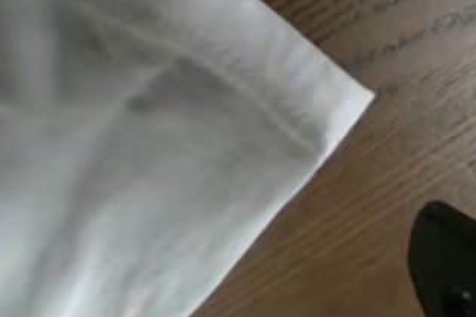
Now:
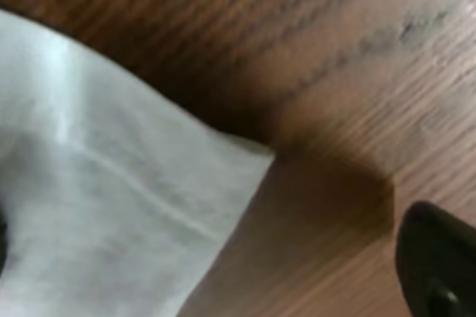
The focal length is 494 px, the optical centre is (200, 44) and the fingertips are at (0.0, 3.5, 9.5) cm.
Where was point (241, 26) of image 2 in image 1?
out of view
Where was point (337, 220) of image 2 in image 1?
[411, 155]
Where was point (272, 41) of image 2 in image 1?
[385, 4]
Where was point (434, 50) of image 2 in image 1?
out of view
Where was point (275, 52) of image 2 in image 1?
[386, 12]
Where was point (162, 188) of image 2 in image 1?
[285, 110]
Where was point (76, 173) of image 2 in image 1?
[215, 92]
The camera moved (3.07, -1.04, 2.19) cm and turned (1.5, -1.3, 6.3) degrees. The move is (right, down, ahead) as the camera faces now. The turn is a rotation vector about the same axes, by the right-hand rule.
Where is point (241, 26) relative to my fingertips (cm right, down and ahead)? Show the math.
Match in image 1: out of view, so can't triangulate
Depth ≈ 8.8 cm
Right of the camera = (x - centre x) * depth / focal length = (241 - 200) * 8.8 / 494 = 0.7 cm
Down from the camera = (y - centre y) * depth / focal length = (26 - 44) * 8.8 / 494 = -0.3 cm
From the fingertips = (right, down, depth) - fingertips = (0.7, -0.3, 8.8) - (0.0, 3.5, 9.5) = (0.7, -3.8, -0.7) cm
If I closed now, would that point be between the fingertips? no
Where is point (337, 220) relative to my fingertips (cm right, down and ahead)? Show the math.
Match in image 1: (411, 155)
Lens distortion: small
Corrected for the turn = (411, 155) rotated by (-1.5, 1.3, -6.3) degrees = (437, 145)
Shift in x = 437 - 337 = 100 px
Pixels from centre = 437 - 200 = 237 px
Depth = (focal length * move right - pixels from centre * move ahead) / shift = (494 * 3.07 - 237 * 2.19) / 100 = (1516.58 - 519.03) / 100 = 997.55 / 100 = 10.0 cm
Right of the camera = (x - centre x) * depth / focal length = (337 - 200) * 10.0 / 494 = 2.8 cm
Down from the camera = (y - centre y) * depth / focal length = (220 - 44) * 10.0 / 494 = 3.6 cm
From the fingertips = (right, down, depth) - fingertips = (2.8, 3.6, 10.0) - (0.0, 3.5, 9.5) = (2.8, 0.1, 0.5) cm
If I closed now, would that point be between the fingertips? maybe
